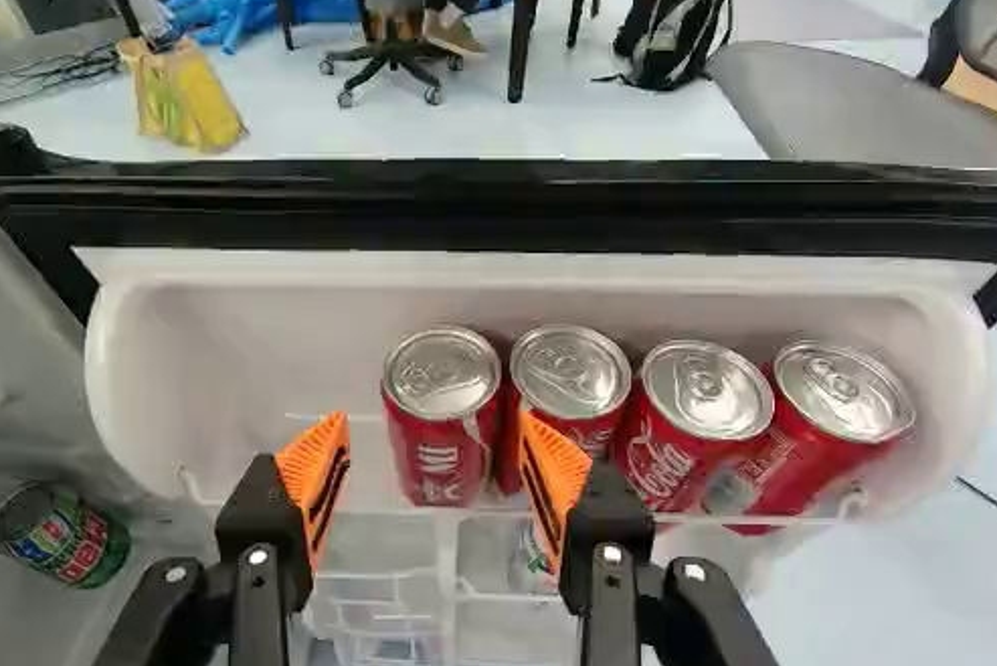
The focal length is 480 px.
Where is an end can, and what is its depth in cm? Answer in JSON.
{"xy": [437, 434], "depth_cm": 21.1}
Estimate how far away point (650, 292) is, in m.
0.21
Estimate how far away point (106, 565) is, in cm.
45.2
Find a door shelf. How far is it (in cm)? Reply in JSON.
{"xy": [243, 343], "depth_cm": 26.1}
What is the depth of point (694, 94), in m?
2.12
